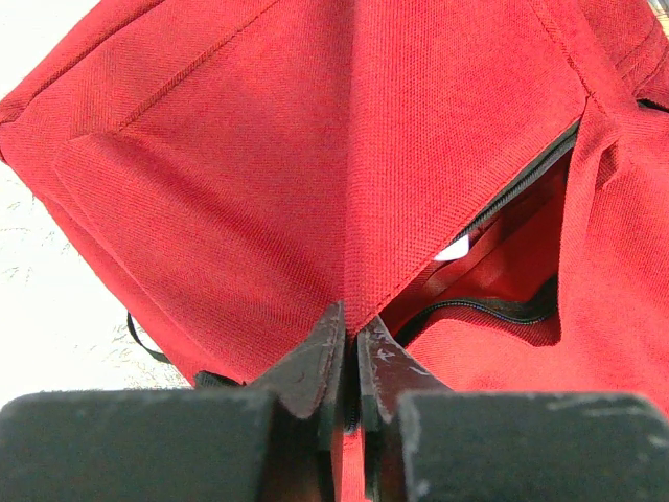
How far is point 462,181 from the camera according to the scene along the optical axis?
15.0 cm

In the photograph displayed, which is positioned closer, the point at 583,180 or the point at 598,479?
the point at 598,479

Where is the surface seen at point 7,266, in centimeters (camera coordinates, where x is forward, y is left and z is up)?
(33.0, 23.2, -1.1)

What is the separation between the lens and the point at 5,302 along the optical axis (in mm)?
334

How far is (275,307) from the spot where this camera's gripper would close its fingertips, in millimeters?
61

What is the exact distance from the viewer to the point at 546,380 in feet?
0.698

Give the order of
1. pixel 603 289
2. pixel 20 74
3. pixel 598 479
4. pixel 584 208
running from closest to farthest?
pixel 598 479 → pixel 584 208 → pixel 603 289 → pixel 20 74

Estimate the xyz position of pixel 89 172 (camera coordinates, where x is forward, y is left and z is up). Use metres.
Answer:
(0.213, 0.113, 0.036)

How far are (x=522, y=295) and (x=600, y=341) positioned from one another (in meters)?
0.044

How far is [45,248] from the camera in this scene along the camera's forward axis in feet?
1.074

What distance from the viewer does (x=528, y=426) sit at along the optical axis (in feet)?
0.103

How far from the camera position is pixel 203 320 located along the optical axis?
0.657 ft

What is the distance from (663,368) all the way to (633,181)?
0.341 feet

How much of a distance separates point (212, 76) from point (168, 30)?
0.029 meters

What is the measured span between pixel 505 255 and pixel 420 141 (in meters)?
0.112

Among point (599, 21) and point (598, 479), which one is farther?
point (599, 21)

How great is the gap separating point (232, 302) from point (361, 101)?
102 mm

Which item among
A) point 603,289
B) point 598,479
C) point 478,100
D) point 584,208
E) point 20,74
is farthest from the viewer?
point 20,74

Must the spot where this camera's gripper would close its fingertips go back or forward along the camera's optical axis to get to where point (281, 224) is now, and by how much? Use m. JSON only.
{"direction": "forward", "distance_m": 0.061}

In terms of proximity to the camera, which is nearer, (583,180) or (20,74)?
(583,180)

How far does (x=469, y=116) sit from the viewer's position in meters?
0.160

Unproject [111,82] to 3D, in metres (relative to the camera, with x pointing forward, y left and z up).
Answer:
(0.217, 0.105, 0.079)

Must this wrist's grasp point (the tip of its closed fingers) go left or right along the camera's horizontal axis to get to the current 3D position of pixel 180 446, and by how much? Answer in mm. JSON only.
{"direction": "left", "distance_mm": 18}

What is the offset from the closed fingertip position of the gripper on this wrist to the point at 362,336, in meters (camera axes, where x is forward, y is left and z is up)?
(-0.039, 0.000, -0.001)

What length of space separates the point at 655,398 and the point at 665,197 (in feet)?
0.362

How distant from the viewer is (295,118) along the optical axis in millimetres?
220

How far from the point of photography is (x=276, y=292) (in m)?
0.202
